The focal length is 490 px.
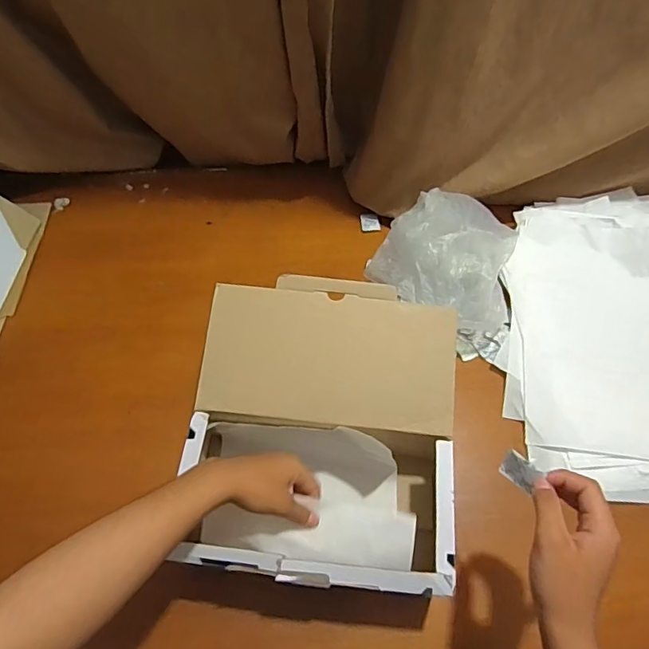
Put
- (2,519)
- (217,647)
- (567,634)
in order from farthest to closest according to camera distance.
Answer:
(2,519)
(217,647)
(567,634)

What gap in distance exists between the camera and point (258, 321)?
56.1 cm

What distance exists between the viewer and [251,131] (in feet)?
2.475

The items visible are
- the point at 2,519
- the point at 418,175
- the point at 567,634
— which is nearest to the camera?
the point at 567,634

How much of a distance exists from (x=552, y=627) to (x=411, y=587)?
13.1 centimetres

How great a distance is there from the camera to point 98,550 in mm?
343

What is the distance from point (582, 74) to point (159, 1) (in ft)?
1.667

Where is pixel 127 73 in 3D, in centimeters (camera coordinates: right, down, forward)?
(-26.3, -33.4, 65.8)

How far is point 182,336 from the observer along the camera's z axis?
2.300 feet

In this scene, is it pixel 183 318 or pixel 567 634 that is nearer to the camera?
pixel 567 634

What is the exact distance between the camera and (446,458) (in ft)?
1.646

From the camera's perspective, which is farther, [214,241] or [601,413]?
[214,241]

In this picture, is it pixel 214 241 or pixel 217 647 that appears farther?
pixel 214 241

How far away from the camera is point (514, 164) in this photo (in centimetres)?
70.6

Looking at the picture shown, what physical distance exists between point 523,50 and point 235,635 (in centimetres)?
72.4

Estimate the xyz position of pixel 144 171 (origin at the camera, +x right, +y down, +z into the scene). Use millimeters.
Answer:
(-305, -259, 837)

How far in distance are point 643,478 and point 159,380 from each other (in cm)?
62.2

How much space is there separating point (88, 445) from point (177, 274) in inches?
10.53

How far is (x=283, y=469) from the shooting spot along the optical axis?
18.79 inches

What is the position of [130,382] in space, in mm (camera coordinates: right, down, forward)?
(-262, 78, 667)

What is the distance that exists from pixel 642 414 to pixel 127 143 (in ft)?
2.736

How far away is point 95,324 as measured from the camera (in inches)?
27.17

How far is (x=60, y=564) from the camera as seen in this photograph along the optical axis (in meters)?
0.332
